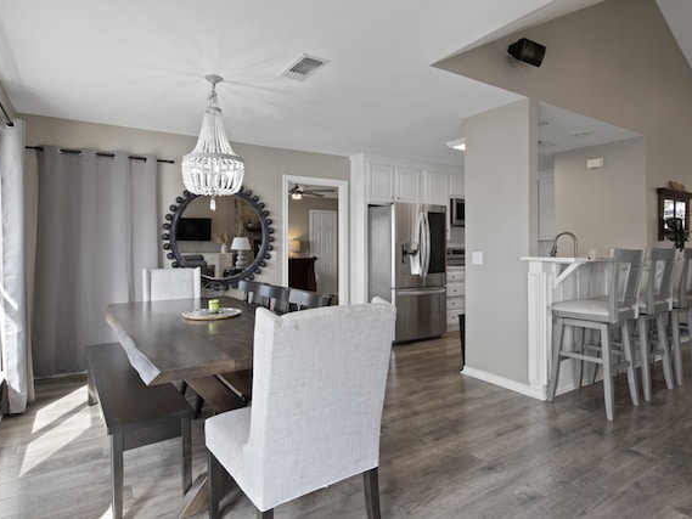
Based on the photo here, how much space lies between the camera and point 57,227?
3754 millimetres

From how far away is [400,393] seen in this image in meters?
3.34

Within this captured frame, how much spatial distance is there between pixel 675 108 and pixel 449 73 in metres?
3.80

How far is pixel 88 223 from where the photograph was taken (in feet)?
12.7

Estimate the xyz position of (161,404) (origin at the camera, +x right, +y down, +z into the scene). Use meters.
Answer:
(-0.83, 0.65, 1.94)

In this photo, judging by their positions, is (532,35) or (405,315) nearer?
(532,35)

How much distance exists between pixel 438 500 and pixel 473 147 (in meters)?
2.83

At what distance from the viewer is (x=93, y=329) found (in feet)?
12.8

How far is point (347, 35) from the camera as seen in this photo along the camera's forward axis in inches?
95.8

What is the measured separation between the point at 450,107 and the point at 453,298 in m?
2.78

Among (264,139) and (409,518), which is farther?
(264,139)

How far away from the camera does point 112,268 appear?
3.96m

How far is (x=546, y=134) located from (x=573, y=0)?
69.1 inches

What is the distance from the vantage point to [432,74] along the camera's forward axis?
292 cm

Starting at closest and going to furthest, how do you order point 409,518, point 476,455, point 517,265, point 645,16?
point 409,518, point 476,455, point 517,265, point 645,16

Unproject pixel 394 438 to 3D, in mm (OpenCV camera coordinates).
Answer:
(291, 1066, 2557)

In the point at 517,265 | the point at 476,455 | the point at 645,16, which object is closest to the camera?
the point at 476,455

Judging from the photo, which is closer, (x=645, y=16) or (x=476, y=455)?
(x=476, y=455)

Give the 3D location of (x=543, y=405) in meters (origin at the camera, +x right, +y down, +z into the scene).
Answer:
(1.43, 1.06, 3.09)

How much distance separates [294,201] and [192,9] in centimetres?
542

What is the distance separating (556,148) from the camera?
4.96 meters

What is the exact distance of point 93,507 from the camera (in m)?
1.92

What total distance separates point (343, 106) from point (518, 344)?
2403 millimetres
